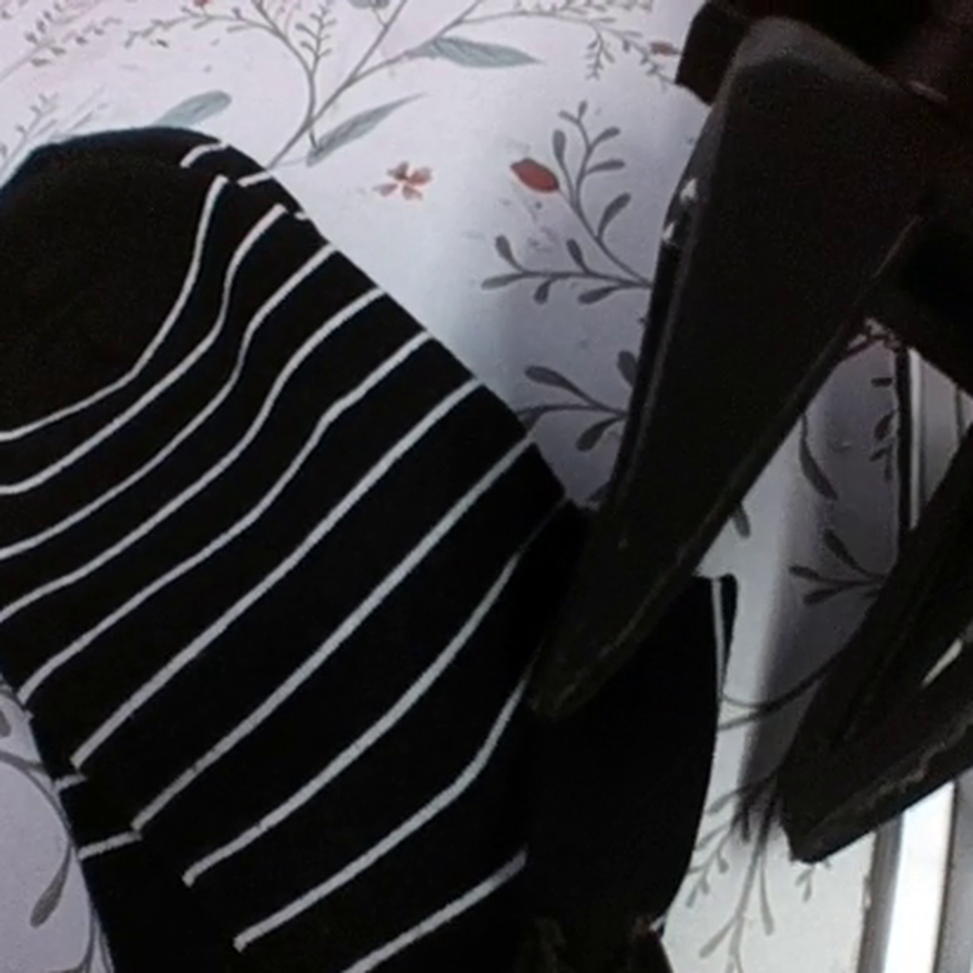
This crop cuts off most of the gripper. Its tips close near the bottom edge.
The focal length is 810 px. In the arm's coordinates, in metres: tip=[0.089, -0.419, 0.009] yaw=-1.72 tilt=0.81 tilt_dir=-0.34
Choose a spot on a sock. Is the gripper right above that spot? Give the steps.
Sock: at (253, 549)
Going straight down, the gripper lands at: (582, 955)
Offset right in the image ≈ -0.048 m
Offset up in the image ≈ 0.053 m
Image right, in the arm's axes = (cos(yaw), sin(yaw)) = (cos(-1.72), sin(-1.72)) = (-0.149, -0.989)
Image up, in the arm's axes = (-sin(yaw), cos(yaw)) = (0.989, -0.149)
Move = offset right * image right + offset up * image up = -0.048 * (-0.149, -0.989) + 0.053 * (0.989, -0.149) = (0.060, 0.040) m
Goal = tip + move = (0.089, -0.419) + (0.060, 0.040) = (0.149, -0.379) m
Distance to move = sqrt(0.060^2 + 0.040^2) = 0.072 m
Lined up (within 0.02 m)? 0.072 >= 0.02, so no
